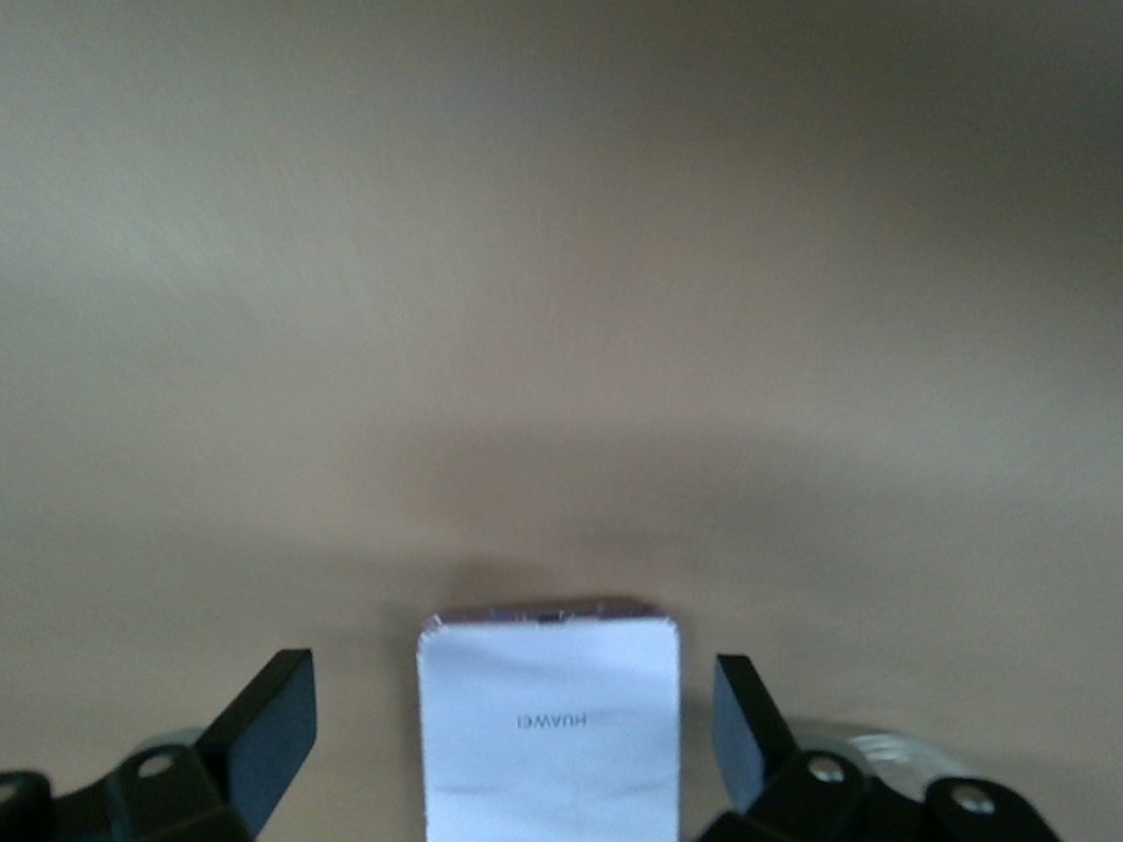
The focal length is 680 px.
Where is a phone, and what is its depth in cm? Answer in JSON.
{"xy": [546, 720], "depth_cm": 19.2}
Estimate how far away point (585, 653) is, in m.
0.192
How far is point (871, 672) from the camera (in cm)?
21.3
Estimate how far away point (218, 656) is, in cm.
19.4
